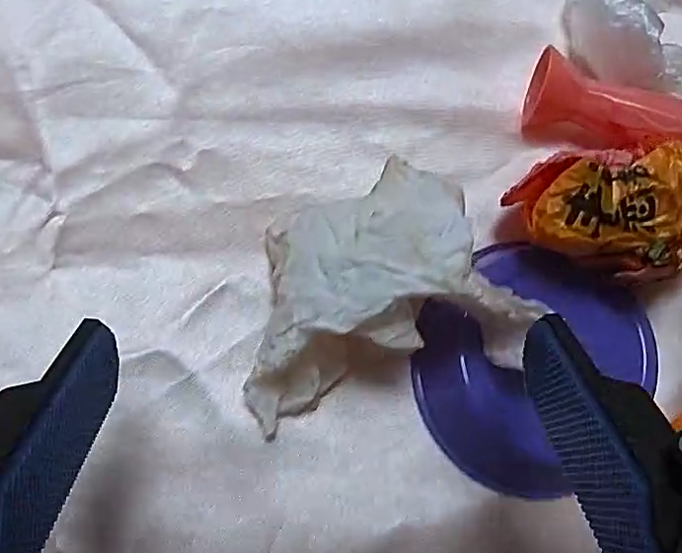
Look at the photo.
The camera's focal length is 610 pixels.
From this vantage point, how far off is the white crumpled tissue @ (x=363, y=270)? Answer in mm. Somewhere near 132 millimetres.
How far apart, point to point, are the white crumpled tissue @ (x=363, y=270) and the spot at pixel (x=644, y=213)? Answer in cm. I'd say 7.5 centimetres.
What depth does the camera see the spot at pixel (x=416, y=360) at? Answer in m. About 0.157 metres.
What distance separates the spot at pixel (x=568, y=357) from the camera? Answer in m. The camera is 0.106 metres from the spot at pixel (x=568, y=357).
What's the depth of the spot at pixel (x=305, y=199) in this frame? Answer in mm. It's 173 millimetres away.
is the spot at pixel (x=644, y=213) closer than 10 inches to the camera yep
